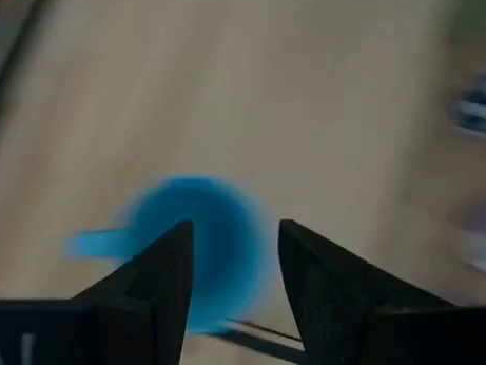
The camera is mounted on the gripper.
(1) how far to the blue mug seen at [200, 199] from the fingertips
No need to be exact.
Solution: roughly 9 centimetres
